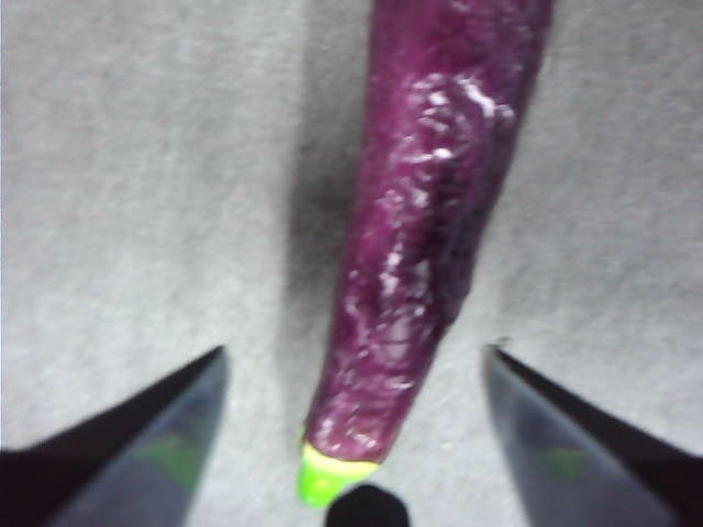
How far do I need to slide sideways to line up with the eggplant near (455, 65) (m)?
Right 0.021 m
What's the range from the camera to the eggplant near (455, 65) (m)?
Around 0.110 m
